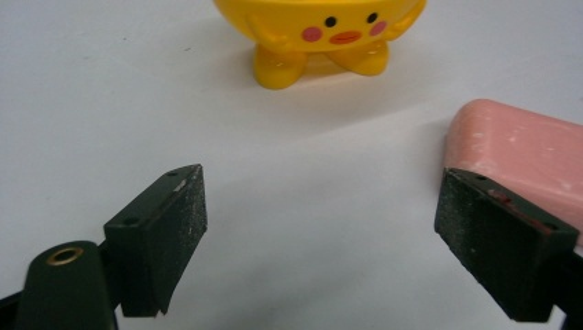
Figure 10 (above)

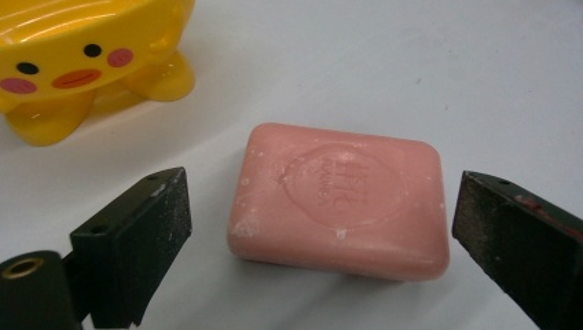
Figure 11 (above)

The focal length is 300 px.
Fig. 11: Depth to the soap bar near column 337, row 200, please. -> approx. 10.3 centimetres
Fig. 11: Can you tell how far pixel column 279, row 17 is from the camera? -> approx. 19.5 centimetres
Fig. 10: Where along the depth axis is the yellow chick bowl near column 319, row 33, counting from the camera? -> approx. 14.3 centimetres
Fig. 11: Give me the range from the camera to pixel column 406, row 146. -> approx. 11.4 centimetres
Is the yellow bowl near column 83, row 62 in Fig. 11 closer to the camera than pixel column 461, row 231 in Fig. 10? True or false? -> false
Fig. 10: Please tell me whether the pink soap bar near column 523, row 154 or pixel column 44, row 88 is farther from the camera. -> pixel column 44, row 88
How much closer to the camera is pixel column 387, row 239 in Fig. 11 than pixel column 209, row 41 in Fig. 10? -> 10.5 centimetres
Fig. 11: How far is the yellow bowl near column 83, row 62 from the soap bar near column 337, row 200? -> approx. 10.5 centimetres
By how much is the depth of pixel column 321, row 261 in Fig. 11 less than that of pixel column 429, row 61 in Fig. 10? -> 10.6 centimetres
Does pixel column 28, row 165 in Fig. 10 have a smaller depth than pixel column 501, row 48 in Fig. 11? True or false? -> true
